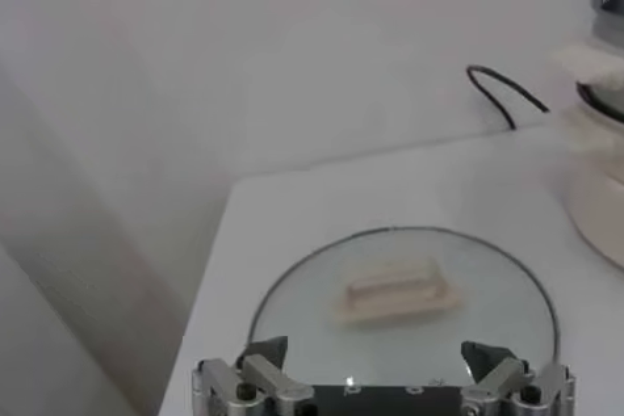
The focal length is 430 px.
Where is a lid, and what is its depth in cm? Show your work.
Location: (401, 291)
Edges: (260, 306), (551, 306)
Span in the image = 551 - 260 = 291 px
Physical span ≈ 28.3 cm
Distance = focal length · physical span / span in the image = 430 · 28.3 / 291 = 41.8 cm
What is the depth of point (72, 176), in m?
0.662
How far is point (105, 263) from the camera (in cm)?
75.9
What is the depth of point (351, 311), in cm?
38.2
